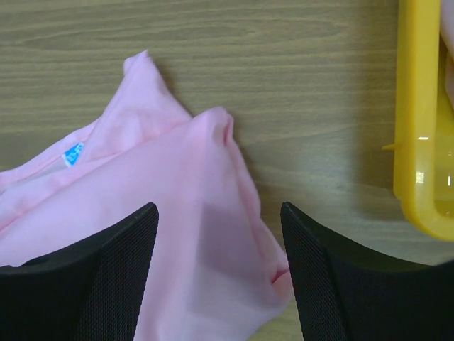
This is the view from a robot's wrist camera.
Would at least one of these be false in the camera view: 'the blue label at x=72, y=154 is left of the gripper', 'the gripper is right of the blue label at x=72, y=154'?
no
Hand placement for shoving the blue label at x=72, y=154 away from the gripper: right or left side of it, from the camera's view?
right
